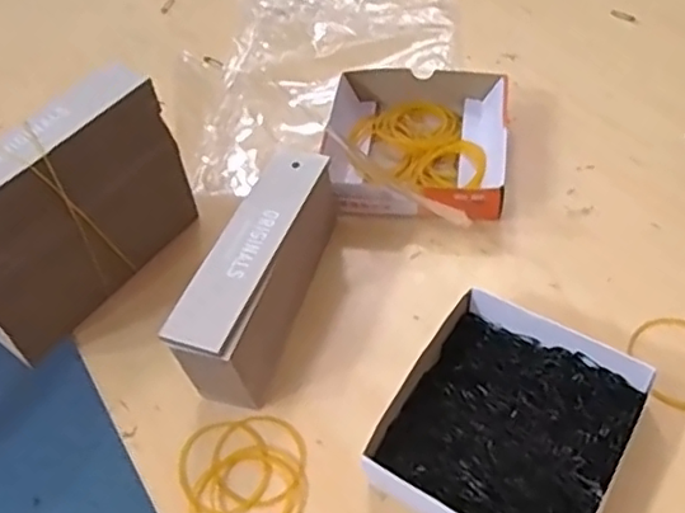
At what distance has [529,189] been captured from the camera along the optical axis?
0.43m

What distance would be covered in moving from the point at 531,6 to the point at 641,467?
35.6 centimetres

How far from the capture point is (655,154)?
1.432 ft

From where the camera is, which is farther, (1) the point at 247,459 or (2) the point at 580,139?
(2) the point at 580,139

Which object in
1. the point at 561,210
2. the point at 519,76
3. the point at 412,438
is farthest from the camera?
the point at 519,76

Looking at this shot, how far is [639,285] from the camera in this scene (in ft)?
1.24

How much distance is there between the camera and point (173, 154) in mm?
399

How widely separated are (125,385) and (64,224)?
3.47 inches

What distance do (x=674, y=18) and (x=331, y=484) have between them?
415 mm

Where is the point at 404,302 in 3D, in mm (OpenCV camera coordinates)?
(34, 25, 391)

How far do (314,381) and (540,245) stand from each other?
0.15m

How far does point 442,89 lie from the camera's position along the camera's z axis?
1.538 ft

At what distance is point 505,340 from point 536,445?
0.176 ft

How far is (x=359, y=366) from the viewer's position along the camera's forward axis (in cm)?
37.2

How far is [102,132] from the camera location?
13.97 inches

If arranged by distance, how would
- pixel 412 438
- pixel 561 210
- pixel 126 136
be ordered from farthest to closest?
1. pixel 561 210
2. pixel 126 136
3. pixel 412 438

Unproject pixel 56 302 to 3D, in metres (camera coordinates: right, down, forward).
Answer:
(-0.149, 0.024, 0.389)

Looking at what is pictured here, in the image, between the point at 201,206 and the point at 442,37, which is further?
the point at 442,37

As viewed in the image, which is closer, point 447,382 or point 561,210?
point 447,382

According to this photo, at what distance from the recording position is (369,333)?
383 millimetres

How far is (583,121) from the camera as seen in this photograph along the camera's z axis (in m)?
0.46

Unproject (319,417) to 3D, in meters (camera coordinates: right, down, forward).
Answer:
(-0.011, 0.078, 0.356)

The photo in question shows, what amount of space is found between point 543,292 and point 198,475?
7.74 inches
